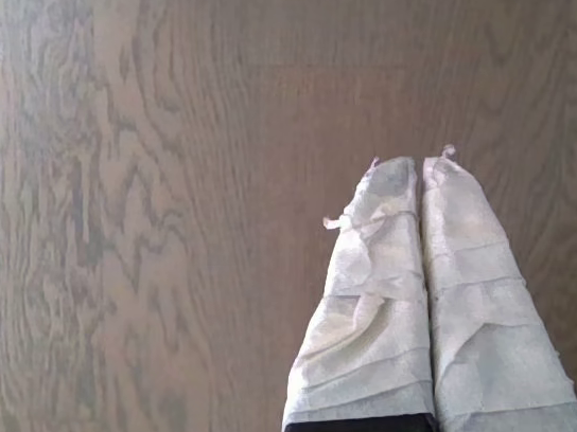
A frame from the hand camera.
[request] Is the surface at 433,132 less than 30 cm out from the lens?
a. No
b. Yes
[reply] a
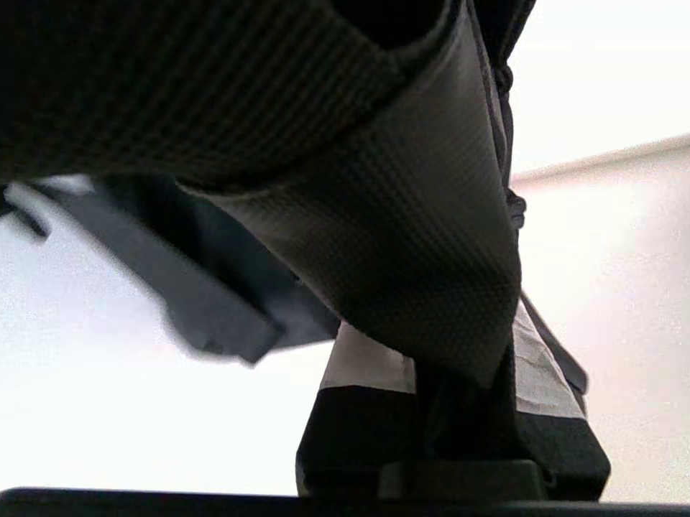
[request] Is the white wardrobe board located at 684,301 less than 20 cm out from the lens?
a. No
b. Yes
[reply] a
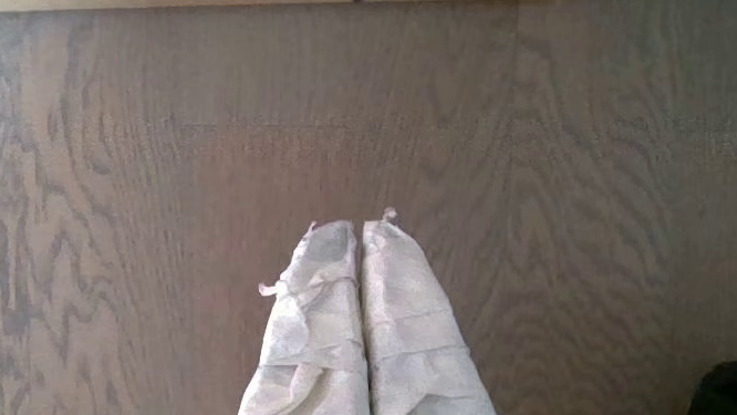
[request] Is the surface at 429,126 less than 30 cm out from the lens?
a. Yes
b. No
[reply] b
